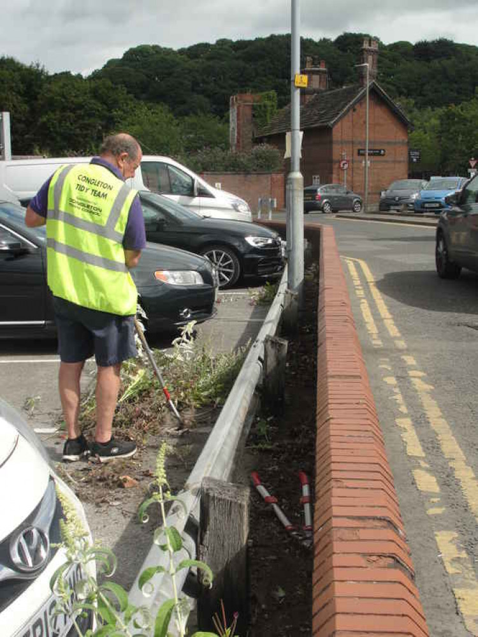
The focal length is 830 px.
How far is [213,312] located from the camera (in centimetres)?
855

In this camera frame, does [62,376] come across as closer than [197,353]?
Yes

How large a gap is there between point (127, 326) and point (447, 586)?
226cm

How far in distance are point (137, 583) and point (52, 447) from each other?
3.15 metres

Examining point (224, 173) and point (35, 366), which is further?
point (224, 173)

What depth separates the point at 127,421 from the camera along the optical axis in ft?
18.1

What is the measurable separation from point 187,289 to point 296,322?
1.18 meters

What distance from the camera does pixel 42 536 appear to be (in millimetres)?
2268

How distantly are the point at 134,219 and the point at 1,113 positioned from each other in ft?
48.7

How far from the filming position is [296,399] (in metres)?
6.49

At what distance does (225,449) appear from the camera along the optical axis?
333cm

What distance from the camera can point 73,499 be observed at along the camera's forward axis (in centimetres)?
279

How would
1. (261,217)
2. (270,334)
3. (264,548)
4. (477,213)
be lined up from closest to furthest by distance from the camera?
1. (264,548)
2. (270,334)
3. (477,213)
4. (261,217)

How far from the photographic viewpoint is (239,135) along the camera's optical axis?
257ft

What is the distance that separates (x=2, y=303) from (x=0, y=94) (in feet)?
233

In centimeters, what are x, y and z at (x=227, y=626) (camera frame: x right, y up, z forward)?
(-4, -107, 289)

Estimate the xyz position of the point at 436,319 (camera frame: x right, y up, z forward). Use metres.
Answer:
(2.32, -0.01, 9.77)

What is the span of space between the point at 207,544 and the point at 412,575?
0.68m

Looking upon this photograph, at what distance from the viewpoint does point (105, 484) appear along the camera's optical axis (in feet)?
14.9

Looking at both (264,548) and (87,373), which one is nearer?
(264,548)

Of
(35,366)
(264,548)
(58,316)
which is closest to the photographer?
(264,548)

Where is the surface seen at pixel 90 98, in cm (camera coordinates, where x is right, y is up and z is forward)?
(-1365, 2025, 7638)

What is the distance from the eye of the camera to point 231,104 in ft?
261
